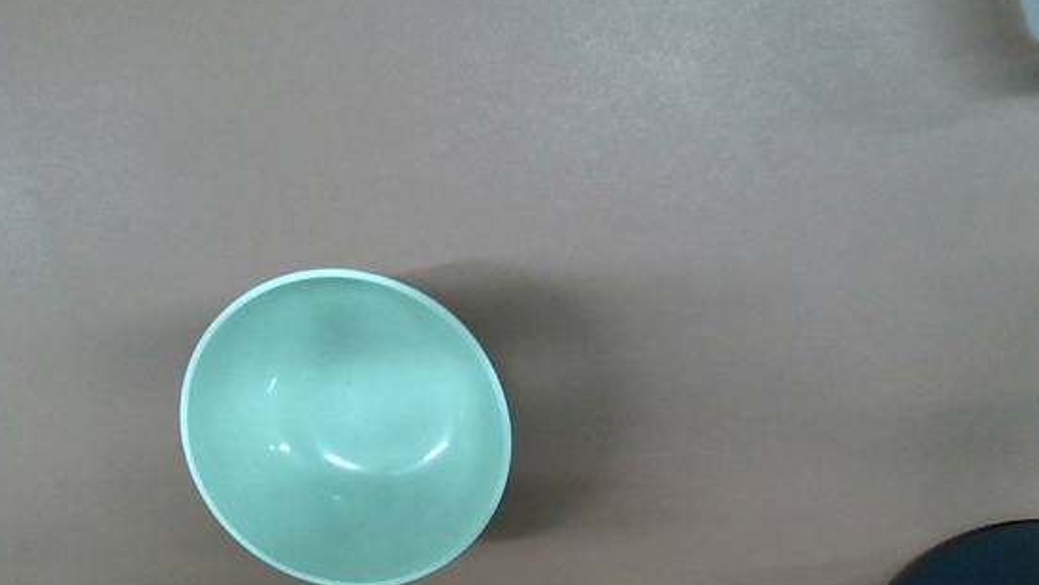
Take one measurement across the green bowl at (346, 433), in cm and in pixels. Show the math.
Physical size ≈ 13.5 cm
Opposite edges: (181, 429), (510, 429)
Apparent size = 510 - 181 = 329 px
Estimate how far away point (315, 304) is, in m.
0.318
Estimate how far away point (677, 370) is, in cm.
32.8
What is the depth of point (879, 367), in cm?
32.1
